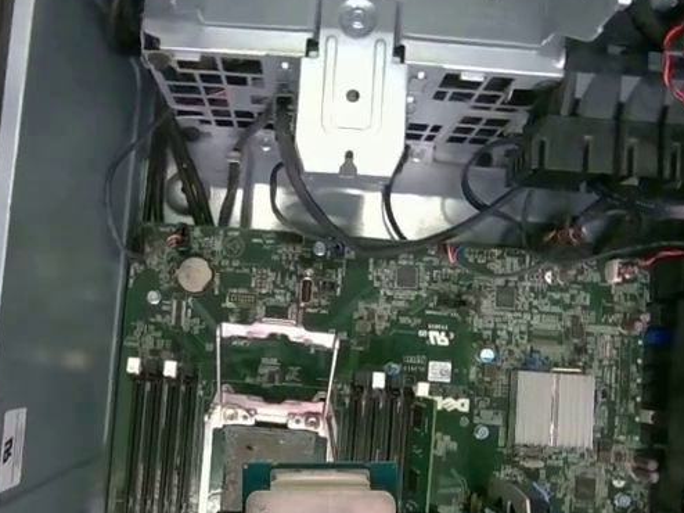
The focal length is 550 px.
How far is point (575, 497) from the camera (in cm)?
31.0
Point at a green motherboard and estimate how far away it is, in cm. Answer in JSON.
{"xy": [497, 386], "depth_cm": 31.5}
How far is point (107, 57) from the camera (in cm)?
26.8
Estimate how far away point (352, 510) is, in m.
0.155
